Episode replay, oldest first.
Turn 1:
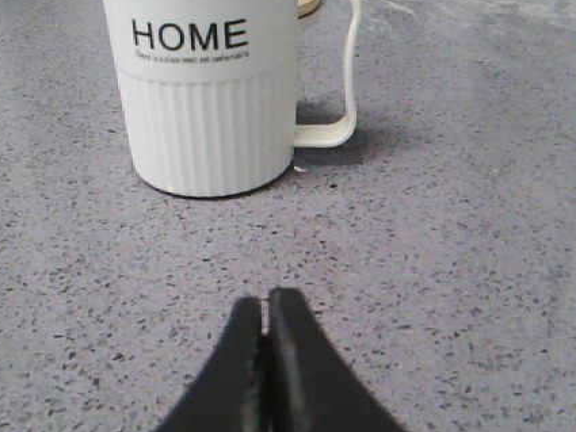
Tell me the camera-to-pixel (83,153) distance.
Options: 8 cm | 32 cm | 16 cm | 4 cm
32 cm
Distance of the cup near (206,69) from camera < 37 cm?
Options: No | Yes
Yes
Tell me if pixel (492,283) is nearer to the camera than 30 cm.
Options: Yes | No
Yes
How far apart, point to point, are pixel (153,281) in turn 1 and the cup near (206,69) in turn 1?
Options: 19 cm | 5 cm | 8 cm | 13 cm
8 cm
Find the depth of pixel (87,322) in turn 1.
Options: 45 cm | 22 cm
22 cm
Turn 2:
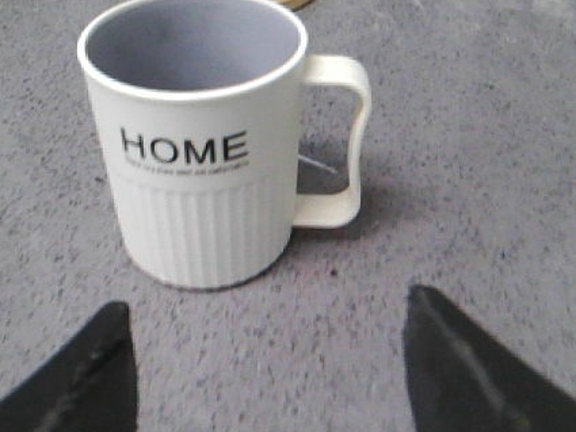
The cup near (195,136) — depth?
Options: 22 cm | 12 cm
22 cm
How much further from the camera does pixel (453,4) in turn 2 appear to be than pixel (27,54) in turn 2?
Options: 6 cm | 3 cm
6 cm
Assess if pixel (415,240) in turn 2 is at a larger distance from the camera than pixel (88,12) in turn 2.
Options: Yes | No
No
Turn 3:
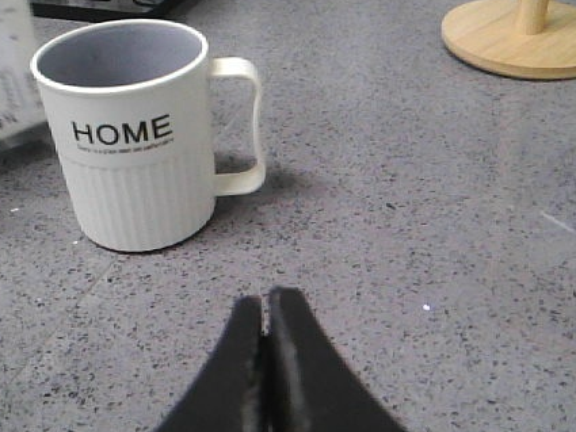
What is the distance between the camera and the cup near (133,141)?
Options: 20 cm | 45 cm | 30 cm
30 cm
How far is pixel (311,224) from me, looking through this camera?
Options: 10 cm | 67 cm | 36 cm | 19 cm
36 cm
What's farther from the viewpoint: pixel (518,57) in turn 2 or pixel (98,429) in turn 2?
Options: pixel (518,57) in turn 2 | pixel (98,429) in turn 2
pixel (518,57) in turn 2
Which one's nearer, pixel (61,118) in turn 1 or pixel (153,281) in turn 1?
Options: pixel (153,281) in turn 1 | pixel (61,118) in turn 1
pixel (153,281) in turn 1
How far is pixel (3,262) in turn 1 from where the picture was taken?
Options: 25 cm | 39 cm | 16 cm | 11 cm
25 cm
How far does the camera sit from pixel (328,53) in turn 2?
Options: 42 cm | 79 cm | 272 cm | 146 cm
42 cm
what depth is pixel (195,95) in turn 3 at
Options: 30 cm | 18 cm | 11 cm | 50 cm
30 cm
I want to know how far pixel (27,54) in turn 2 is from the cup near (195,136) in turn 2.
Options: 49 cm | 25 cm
25 cm
